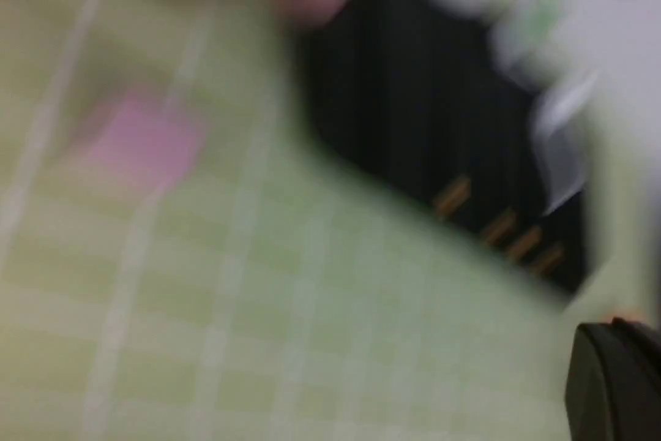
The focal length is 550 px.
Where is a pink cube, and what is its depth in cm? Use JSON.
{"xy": [139, 139], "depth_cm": 22.0}
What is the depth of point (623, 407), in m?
0.087
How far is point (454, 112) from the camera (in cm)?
48.7
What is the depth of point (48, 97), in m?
0.227
